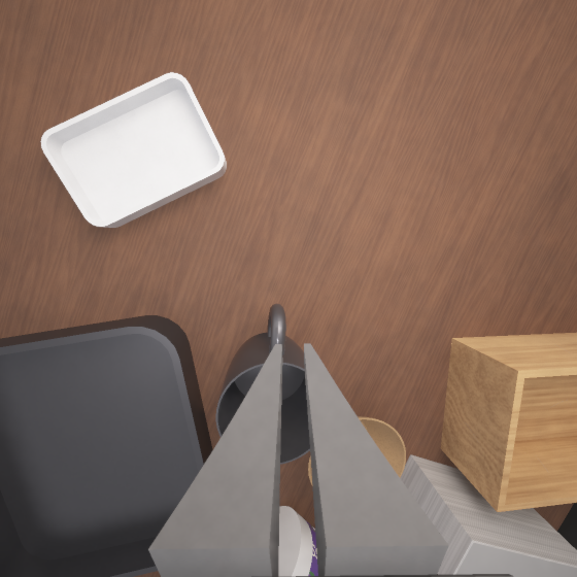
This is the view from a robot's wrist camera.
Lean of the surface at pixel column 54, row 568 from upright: 0 deg
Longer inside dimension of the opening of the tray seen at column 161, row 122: 9.9 centimetres
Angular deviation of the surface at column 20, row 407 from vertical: 90 deg
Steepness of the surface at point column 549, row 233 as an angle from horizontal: 0 deg
